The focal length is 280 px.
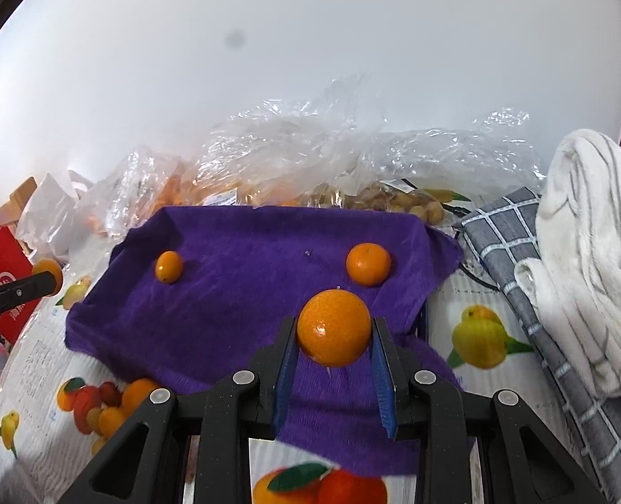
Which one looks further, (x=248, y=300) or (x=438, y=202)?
(x=438, y=202)

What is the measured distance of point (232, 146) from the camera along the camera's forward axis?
340 millimetres

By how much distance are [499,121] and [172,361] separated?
0.393 metres

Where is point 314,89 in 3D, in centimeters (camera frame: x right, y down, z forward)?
(0.2, -21.3, 32.2)

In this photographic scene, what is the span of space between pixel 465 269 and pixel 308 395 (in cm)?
19.1

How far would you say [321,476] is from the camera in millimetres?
132

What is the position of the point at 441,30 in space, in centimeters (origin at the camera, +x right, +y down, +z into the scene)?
(15.2, -27.1, 23.1)

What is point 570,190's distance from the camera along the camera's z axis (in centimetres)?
18.6

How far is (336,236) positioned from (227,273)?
119 millimetres

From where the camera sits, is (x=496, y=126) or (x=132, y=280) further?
(x=132, y=280)

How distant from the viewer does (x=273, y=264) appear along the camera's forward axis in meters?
0.282

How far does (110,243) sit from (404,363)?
1.522 feet

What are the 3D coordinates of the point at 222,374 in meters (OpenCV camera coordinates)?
(-0.070, 0.094, 0.195)

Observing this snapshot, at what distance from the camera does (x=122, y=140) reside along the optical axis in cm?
42.9

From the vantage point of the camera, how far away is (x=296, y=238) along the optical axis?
303 mm

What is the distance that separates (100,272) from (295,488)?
0.370 metres

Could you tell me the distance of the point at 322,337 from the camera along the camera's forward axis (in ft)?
0.328

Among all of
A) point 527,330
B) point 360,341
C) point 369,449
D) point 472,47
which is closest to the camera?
point 360,341

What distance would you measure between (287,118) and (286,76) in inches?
2.79

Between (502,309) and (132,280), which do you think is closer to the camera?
(502,309)

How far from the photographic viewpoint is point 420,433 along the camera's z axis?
2.44 inches

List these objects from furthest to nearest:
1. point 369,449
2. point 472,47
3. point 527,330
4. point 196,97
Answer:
point 196,97
point 472,47
point 527,330
point 369,449

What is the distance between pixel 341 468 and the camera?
0.135 meters
